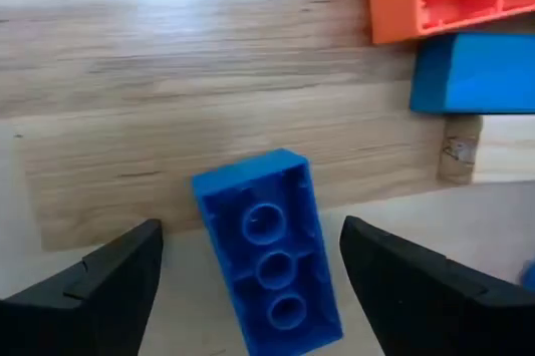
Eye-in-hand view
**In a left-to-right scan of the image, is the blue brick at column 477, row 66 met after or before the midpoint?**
After.

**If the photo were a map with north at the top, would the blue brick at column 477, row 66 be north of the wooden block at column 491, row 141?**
Yes.

